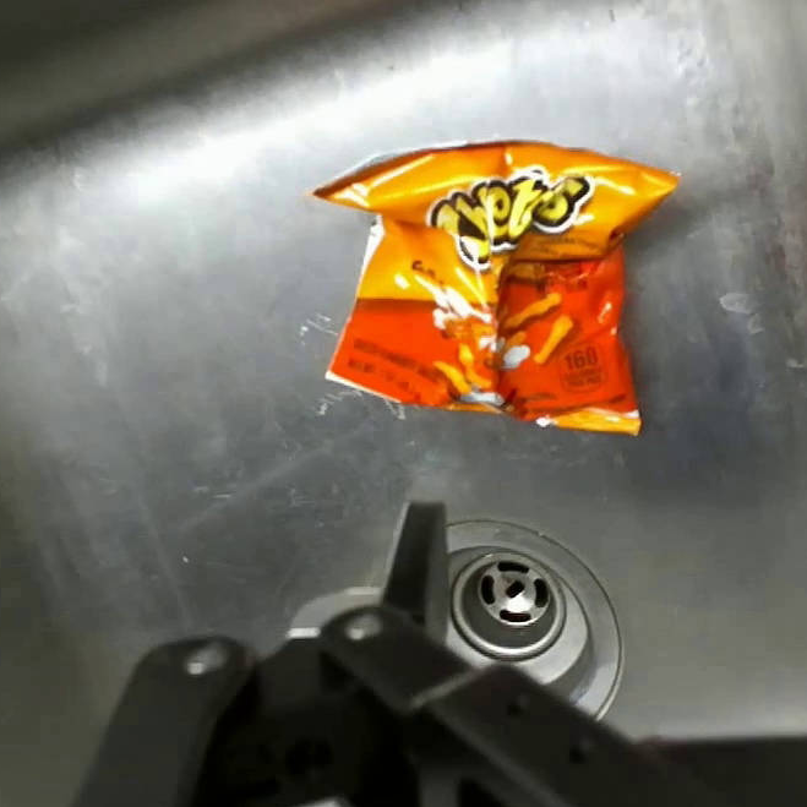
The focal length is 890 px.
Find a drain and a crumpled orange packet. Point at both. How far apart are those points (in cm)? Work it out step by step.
Drain: at (513, 592), depth ≈ 40.3 cm
Crumpled orange packet: at (501, 295), depth ≈ 31.1 cm
Difference across the image ≈ 12.0 cm
Depth difference = 40.3 − 31.1 = 9.2 cm
Straight-line distance = √(difference across the image² + depth difference²) = √(12.0² + 9.2²) = 15.1 cm
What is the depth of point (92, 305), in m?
0.375
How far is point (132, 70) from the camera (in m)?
0.339
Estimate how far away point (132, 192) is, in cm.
35.8
